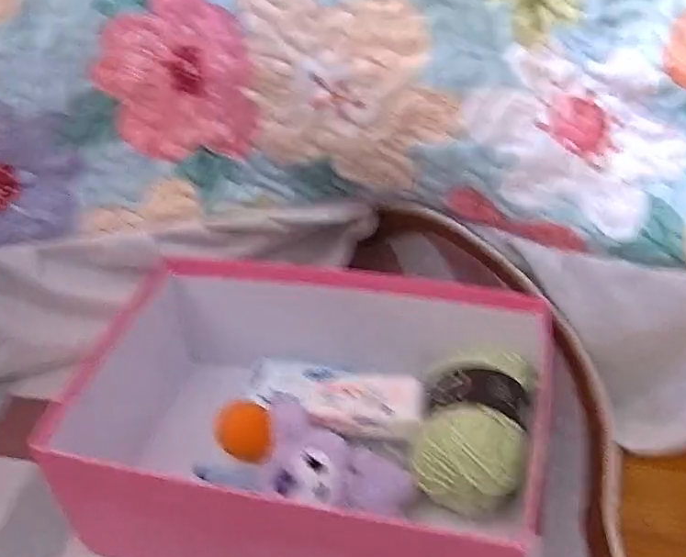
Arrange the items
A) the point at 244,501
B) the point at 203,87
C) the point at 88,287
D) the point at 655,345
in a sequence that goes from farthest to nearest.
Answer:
the point at 88,287 → the point at 203,87 → the point at 655,345 → the point at 244,501

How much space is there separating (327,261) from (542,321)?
196mm

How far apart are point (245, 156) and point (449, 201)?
16.2 centimetres

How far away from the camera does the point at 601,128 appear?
0.416 m

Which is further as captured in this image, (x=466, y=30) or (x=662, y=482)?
(x=662, y=482)

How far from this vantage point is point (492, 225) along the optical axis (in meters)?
0.480

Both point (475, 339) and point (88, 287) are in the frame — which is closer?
point (475, 339)

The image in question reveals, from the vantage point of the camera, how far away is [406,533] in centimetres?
30.8

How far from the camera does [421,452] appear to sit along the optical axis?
0.418 metres

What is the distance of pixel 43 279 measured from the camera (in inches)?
21.37

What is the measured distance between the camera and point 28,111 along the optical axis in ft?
1.628

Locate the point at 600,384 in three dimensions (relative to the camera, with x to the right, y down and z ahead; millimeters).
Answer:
(187, 69, 466)

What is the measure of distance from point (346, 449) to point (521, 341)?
14.7cm

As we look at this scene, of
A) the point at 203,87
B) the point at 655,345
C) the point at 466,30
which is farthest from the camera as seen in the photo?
the point at 203,87

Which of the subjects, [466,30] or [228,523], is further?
[466,30]

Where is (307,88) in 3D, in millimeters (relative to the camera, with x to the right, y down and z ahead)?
(-22, -129, 450)

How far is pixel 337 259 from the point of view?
56.5 centimetres

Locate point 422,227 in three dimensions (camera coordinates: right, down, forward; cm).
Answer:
(6.2, -4.1, 53.0)

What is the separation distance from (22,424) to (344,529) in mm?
341

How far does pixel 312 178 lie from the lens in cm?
51.7

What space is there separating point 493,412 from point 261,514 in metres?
0.166

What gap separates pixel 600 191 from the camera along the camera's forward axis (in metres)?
0.423

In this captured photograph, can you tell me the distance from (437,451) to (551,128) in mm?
218
